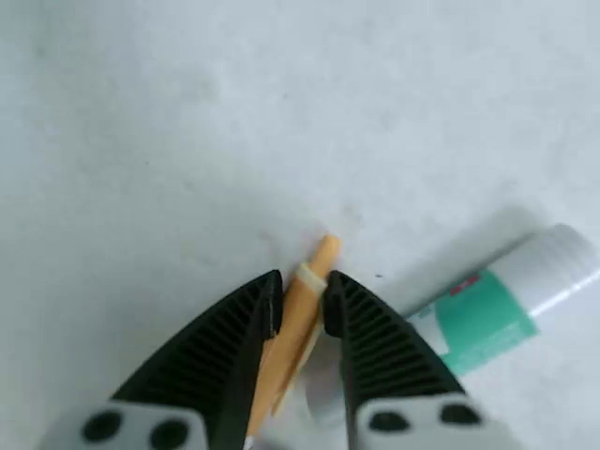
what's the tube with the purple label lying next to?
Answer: the label is green, not purple; it's by the right gripper finger
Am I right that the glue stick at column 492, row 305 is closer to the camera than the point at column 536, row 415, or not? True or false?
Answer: true
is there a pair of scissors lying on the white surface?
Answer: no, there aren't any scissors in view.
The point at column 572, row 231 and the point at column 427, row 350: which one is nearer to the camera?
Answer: the point at column 427, row 350
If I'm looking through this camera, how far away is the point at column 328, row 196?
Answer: 0.143 m
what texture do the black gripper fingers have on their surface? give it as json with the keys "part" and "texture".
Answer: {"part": "gripper fingers", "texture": "ridged"}
